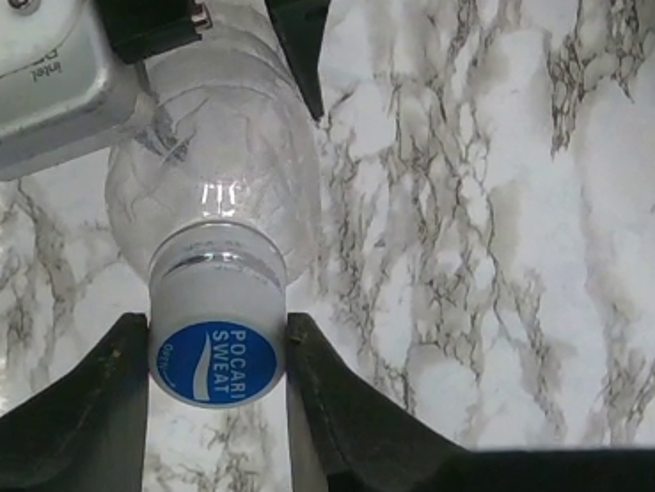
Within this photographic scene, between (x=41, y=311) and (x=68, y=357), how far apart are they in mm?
33

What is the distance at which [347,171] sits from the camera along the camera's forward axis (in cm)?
41.3

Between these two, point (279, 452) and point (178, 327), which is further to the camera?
point (279, 452)

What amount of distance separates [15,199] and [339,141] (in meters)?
0.187

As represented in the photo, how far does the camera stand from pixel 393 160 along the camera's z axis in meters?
0.418

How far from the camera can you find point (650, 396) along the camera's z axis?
0.513 m

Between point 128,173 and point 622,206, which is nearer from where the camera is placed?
point 128,173

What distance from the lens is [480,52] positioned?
411 millimetres

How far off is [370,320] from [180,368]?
0.310 m

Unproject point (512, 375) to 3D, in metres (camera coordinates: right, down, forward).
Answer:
(0.121, 0.086, 0.481)

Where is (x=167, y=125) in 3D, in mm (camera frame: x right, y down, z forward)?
(-38, -29, 162)

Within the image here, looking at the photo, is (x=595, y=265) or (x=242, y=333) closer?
(x=242, y=333)

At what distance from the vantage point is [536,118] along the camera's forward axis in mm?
431

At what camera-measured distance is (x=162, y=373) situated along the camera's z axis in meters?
0.139

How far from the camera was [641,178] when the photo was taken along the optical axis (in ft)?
1.509

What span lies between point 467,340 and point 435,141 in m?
0.133

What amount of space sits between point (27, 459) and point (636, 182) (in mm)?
453

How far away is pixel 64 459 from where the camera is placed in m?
0.073

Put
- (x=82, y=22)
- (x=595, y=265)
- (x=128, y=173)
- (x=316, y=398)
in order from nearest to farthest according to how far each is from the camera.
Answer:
(x=316, y=398) → (x=82, y=22) → (x=128, y=173) → (x=595, y=265)

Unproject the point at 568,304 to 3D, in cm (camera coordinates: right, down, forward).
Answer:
(15.6, 3.8, 47.5)

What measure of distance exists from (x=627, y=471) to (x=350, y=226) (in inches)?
15.30

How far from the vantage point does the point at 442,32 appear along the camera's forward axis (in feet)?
1.322

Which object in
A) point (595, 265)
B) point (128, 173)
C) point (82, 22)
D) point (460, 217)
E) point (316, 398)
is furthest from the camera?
point (595, 265)
